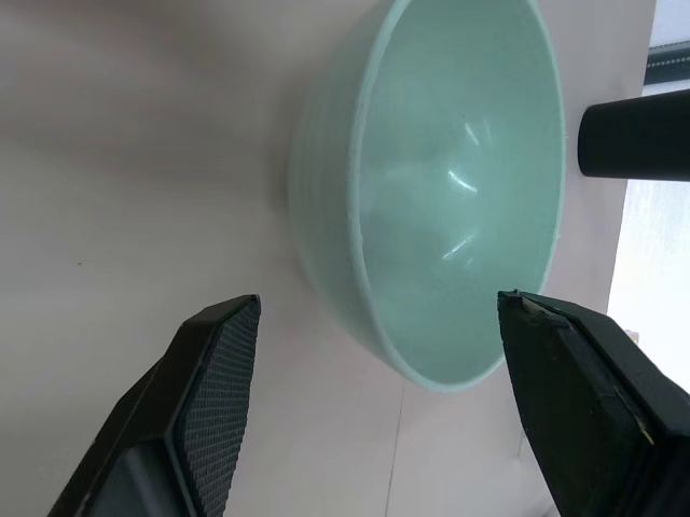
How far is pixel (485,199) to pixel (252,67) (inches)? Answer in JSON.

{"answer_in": 4.8}

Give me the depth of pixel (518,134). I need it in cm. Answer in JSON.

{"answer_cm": 18.9}

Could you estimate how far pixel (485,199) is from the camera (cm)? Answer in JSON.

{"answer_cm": 20.3}

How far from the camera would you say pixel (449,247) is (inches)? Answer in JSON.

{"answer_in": 8.0}

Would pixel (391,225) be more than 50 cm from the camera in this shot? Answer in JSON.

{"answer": false}

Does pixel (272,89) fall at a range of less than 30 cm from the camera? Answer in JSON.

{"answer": true}

